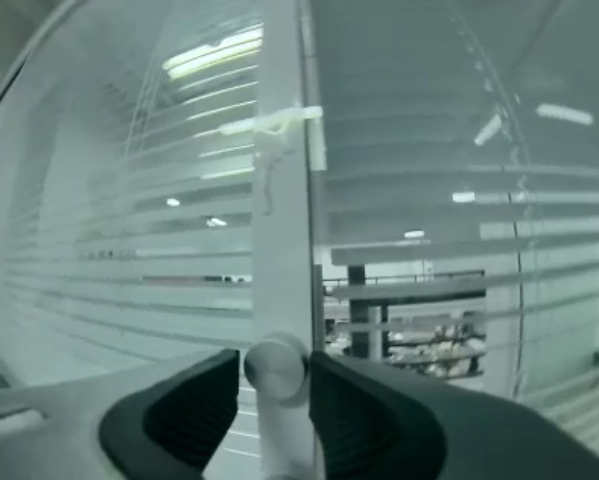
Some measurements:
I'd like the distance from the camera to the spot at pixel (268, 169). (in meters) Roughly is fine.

0.13

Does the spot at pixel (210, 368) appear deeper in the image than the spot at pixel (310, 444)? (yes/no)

no

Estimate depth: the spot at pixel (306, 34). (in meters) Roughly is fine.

0.15

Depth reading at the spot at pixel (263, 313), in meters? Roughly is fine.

0.12

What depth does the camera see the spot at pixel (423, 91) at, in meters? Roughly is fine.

0.15

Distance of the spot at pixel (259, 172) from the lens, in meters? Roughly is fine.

0.13

